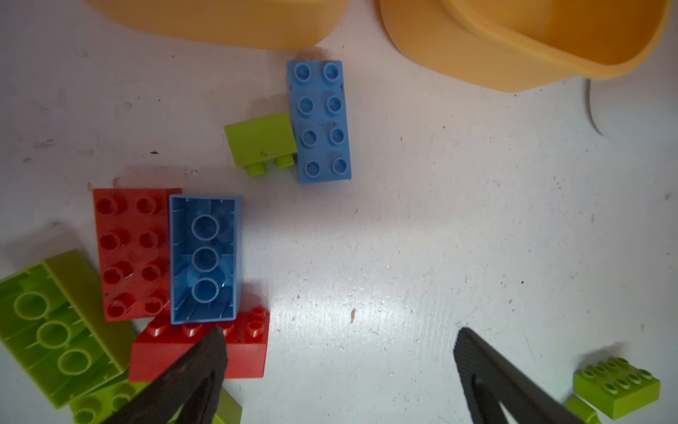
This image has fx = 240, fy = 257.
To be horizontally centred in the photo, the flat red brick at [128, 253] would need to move right.
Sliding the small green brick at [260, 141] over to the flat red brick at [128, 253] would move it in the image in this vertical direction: down.
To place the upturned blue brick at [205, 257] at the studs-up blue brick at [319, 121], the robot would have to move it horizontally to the right in the image.
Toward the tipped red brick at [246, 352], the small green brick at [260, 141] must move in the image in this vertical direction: down.
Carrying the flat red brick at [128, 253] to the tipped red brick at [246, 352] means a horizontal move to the right in the frame.
